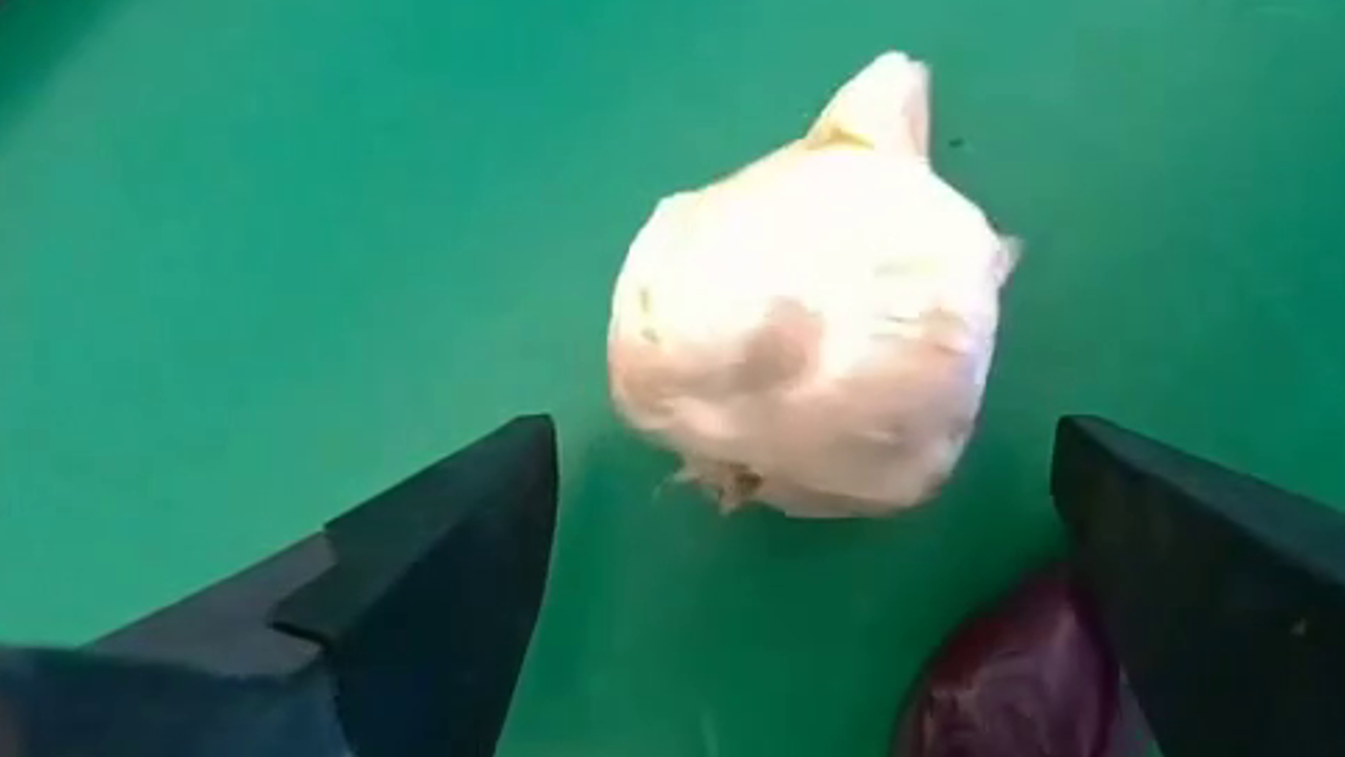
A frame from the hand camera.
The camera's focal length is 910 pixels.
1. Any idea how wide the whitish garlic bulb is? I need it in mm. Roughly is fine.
43 millimetres
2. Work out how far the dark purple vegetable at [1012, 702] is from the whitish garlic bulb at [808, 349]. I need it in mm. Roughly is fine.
49 millimetres
